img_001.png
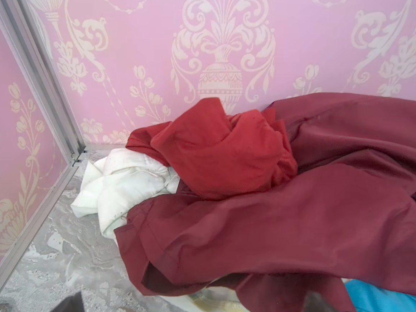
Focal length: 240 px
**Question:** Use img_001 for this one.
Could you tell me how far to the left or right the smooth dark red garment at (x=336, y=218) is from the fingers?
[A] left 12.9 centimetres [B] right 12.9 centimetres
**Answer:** [B] right 12.9 centimetres

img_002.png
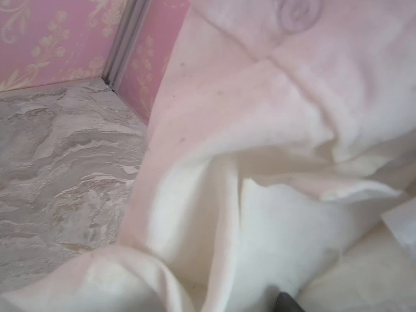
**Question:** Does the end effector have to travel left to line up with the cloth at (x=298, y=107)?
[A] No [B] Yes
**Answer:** [A] No

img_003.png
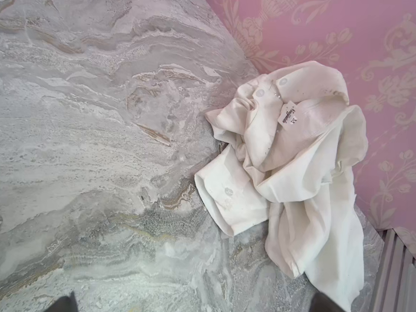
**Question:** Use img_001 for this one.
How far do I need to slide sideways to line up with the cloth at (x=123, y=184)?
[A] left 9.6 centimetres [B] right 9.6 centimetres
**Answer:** [A] left 9.6 centimetres

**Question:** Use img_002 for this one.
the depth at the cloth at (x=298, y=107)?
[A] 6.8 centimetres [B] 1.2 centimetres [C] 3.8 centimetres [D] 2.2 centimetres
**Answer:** [A] 6.8 centimetres

